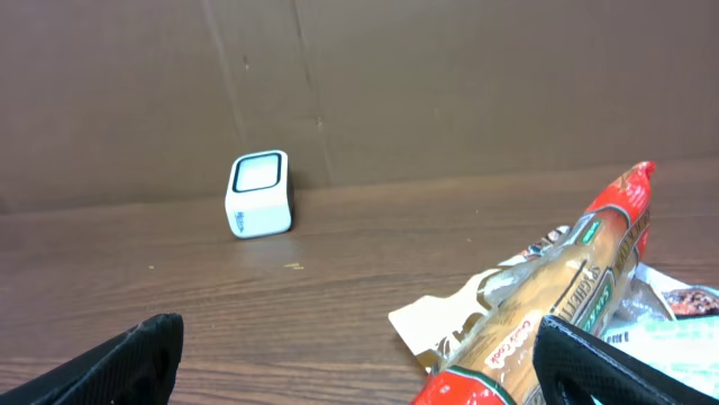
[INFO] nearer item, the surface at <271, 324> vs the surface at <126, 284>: surface at <271, 324>
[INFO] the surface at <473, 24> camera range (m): 0.52
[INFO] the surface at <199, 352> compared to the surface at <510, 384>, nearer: surface at <510, 384>
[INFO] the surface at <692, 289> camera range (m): 0.30
